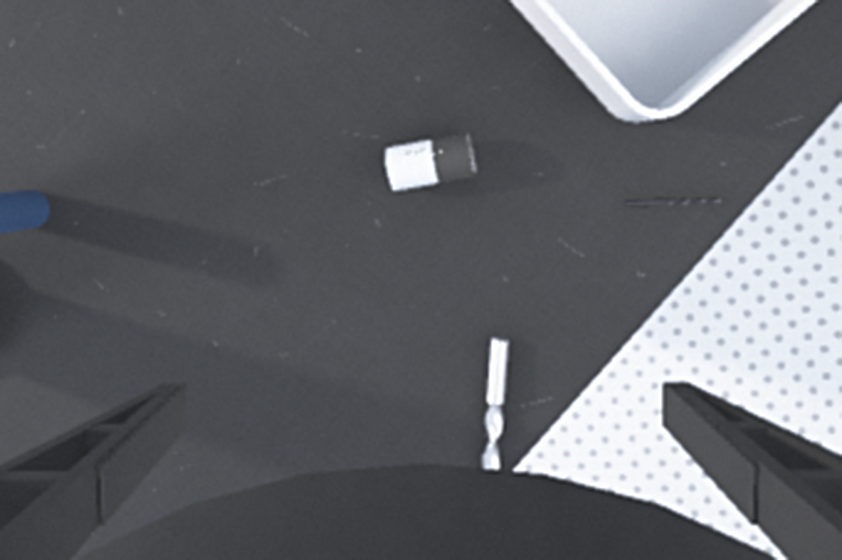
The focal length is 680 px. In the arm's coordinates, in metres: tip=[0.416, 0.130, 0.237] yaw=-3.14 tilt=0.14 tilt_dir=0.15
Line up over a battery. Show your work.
Battery: at (430, 161)
Where the gripper would land: (482, 229)
Gap right in the image ≈ -0.029 m
Gap up in the image ≈ 0.043 m
Image right, in the arm's axes = (cos(yaw), sin(yaw)) = (cos(-3.14), sin(-3.14)) = (-1.000, -0.002)
Image up, in the arm's axes = (-sin(yaw), cos(yaw)) = (0.002, -1.000)
Move = gap right · image right + gap up · image up = -0.029 · (-1.000, -0.002) + 0.043 · (0.002, -1.000) = (0.029, -0.043) m
Goal = tip + move = (0.416, 0.130) + (0.029, -0.043) = (0.445, 0.087) m
Length of the move = √(0.029² + (-0.043)²) = 0.052 m
Lined up before the move (within 0.02 m)? 0.052 ≥ 0.02, so no
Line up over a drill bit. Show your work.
Drill bit: at (495, 398)
Where the gripper would land: (482, 229)
Gap right in the image ≈ 0.008 m
Gap up in the image ≈ -0.103 m
Image right, in the arm's axes = (cos(yaw), sin(yaw)) = (cos(-3.14), sin(-3.14)) = (-1.000, -0.002)
Image up, in the arm's axes = (-sin(yaw), cos(yaw)) = (0.002, -1.000)
Move = gap right · image right + gap up · image up = 0.008 · (-1.000, -0.002) + (-0.103) · (0.002, -1.000) = (-0.008, 0.103) m
Goal = tip + move = (0.416, 0.130) + (-0.008, 0.103) = (0.408, 0.233) m
Length of the move = √((-0.008)² + 0.103²) = 0.103 m
Lined up before the move (within 0.02 m)? 0.103 ≥ 0.02, so no
